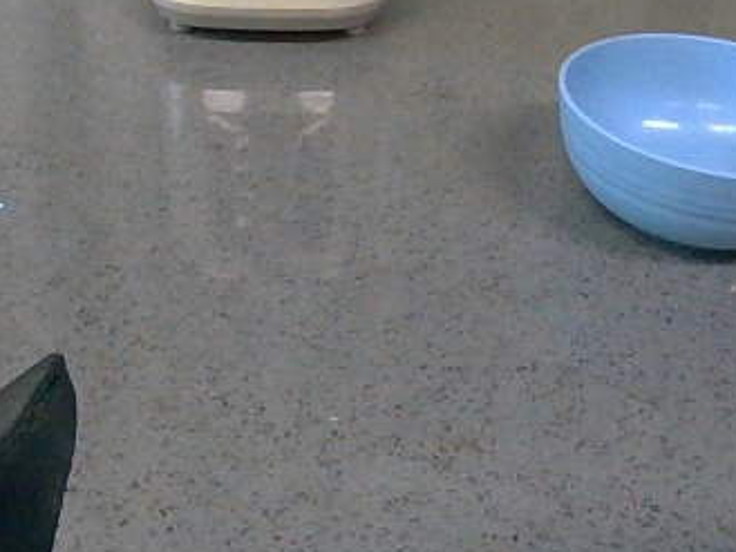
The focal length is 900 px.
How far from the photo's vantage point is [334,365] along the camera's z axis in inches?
12.84

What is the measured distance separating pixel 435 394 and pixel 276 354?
0.196 ft

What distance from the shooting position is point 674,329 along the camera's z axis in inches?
13.78

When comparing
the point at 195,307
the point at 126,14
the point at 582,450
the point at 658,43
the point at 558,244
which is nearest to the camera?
the point at 582,450

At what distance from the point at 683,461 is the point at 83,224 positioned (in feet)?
0.848

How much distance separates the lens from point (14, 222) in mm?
388

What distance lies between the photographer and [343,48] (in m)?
0.552

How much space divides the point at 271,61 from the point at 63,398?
0.458 meters

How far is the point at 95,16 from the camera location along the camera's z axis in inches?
22.56

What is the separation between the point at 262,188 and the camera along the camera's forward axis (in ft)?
1.376

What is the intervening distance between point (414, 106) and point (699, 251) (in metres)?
0.177

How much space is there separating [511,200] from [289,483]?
194 mm

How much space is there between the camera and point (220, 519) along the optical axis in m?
0.269

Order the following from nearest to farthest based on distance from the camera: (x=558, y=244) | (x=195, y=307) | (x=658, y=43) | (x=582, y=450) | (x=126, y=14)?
(x=582, y=450) < (x=195, y=307) < (x=558, y=244) < (x=658, y=43) < (x=126, y=14)

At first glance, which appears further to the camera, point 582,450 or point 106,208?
point 106,208

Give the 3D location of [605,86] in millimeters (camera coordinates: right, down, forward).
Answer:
(117, -94, 436)

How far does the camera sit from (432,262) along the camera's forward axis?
37.9cm

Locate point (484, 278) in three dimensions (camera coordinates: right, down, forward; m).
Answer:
(0.048, 0.000, 0.372)

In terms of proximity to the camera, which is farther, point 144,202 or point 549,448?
point 144,202

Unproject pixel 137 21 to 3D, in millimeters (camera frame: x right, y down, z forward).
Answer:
(-151, -167, 569)

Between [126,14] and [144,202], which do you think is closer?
[144,202]

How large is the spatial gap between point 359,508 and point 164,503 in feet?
0.192

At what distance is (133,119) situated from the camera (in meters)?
0.467
